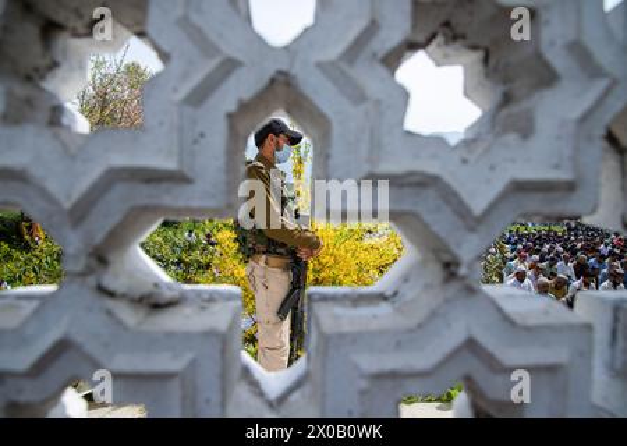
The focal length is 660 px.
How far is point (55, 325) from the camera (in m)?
2.01
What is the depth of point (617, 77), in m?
2.04
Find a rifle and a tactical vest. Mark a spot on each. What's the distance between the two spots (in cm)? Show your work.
Rifle: at (296, 305), depth ≈ 443.1 cm
Tactical vest: at (259, 237), depth ≈ 430.3 cm
Difference in the image plane ≈ 51.4 cm
Depth difference = 443.1 - 430.3 = 12.8 cm
Distance = √(difference in the image plane² + depth difference²) = √(51.4² + 12.8²) = 53.0 cm
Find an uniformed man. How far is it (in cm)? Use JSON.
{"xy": [273, 241], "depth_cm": 428.7}
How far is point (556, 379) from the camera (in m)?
2.07
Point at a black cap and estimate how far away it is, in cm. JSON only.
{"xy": [276, 131], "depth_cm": 417.9}
